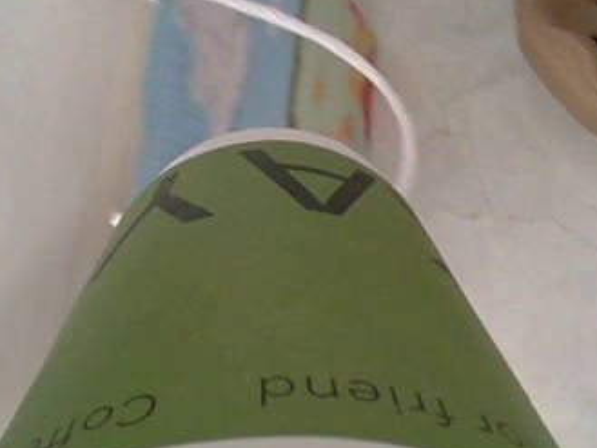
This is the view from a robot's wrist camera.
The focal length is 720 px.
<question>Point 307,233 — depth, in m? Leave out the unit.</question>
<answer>0.098</answer>
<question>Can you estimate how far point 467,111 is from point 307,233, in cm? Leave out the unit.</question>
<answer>36.6</answer>
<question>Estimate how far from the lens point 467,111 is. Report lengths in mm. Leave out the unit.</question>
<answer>443</answer>
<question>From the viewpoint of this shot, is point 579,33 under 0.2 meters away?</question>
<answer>no</answer>
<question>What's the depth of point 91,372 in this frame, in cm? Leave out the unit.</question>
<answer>7.7</answer>
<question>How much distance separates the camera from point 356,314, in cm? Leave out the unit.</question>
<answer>8.2</answer>
